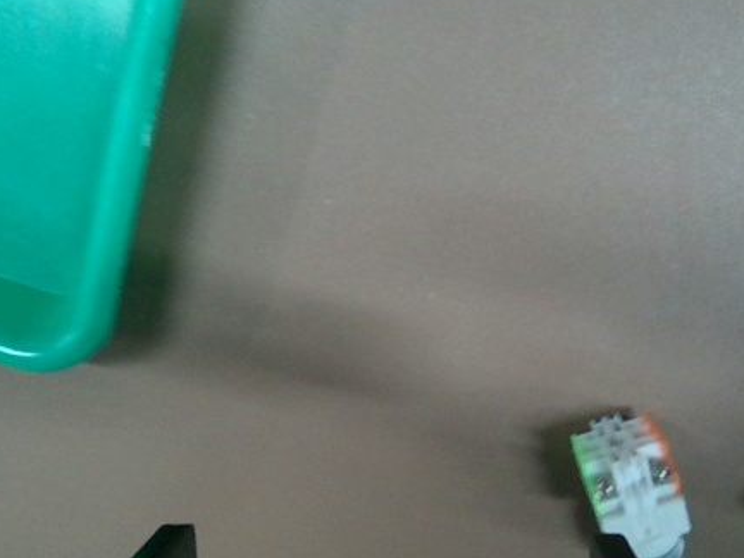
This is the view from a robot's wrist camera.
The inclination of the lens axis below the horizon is 74°.
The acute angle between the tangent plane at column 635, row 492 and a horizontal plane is 12°.
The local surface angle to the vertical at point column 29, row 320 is 30°.
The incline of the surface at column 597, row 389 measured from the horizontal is 0°.
